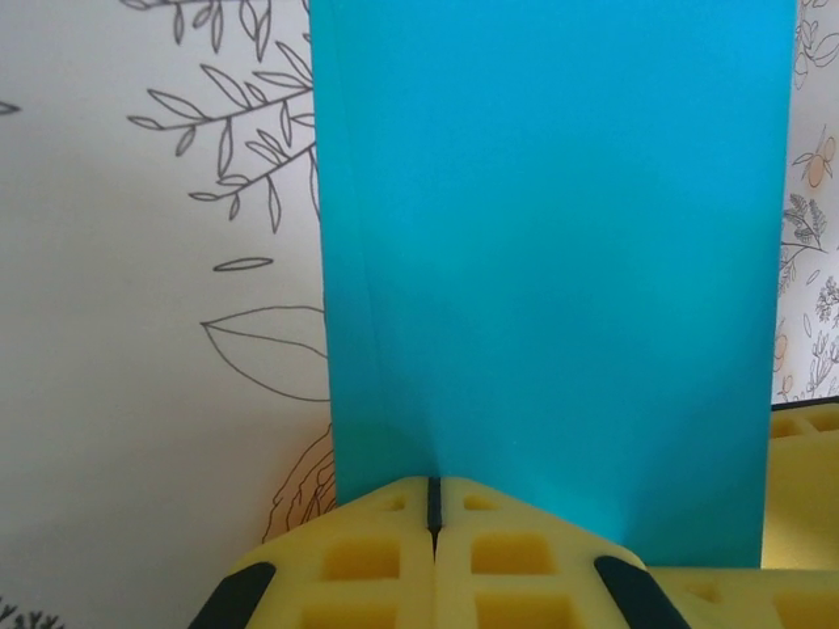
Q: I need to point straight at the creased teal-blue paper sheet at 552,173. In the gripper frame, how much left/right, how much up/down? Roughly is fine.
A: 2 cm right / 5 cm up
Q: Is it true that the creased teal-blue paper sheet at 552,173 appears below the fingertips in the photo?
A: no
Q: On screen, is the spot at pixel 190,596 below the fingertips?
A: yes
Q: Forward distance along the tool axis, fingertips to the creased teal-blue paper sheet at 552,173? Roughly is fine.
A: 2 cm
